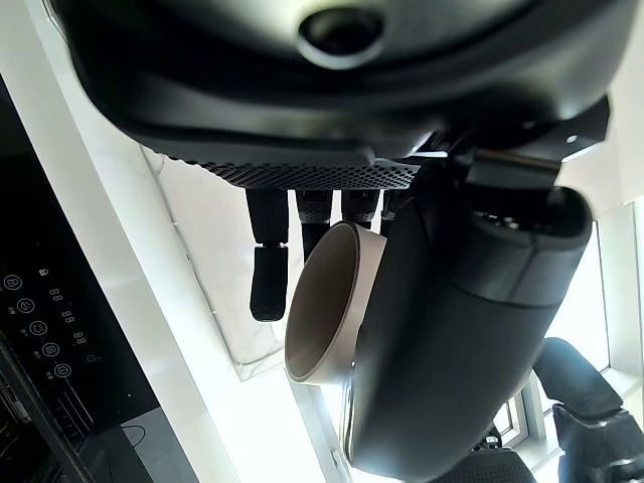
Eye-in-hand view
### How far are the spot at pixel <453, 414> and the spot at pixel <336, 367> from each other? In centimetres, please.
5 centimetres

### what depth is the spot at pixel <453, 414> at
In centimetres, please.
7 centimetres

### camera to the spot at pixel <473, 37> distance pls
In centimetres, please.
4 centimetres

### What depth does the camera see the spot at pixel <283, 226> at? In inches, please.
6 inches

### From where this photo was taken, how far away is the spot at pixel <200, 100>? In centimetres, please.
5 centimetres

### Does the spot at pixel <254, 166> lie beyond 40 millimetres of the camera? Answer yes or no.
yes

